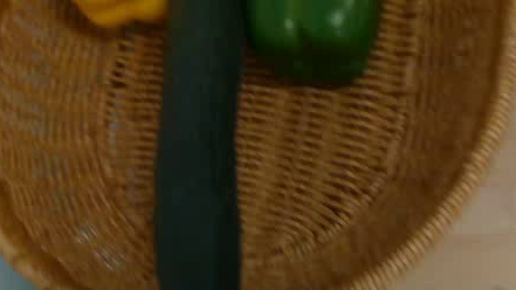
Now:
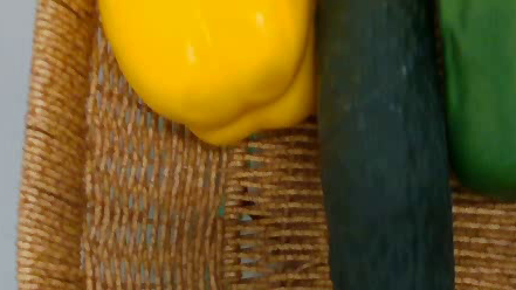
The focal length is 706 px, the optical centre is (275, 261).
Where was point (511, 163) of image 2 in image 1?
[279, 32]
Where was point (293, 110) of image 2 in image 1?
[155, 7]
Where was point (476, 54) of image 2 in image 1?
out of view
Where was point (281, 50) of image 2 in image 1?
out of view
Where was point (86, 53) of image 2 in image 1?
out of view
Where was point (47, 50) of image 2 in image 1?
out of view
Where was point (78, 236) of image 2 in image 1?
out of view
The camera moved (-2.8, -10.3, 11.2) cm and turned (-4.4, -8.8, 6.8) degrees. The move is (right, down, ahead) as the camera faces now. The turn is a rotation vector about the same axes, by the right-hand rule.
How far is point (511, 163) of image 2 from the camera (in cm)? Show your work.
In image 1: (279, 32)
Lens distortion: small
With the camera's turn undone = (279, 32) rotated by (4.4, 8.8, -6.8) degrees = (358, -38)
Parallax in y = -38 - 163 = -201 px
Pixels from centre = -38 - 261 = -299 px
Depth = (focal length * move down - pixels from centre * move ahead) / parallax = (706 * (-10.3) - (-299) * 11.2) / (-201) = (-7271.8 - (-3348.8)) / (-201) = -3923 / (-201) = 19.5 cm
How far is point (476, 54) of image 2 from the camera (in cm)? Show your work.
In image 1: out of view, so can't triangulate
Depth by eye ≈ 19.6 cm
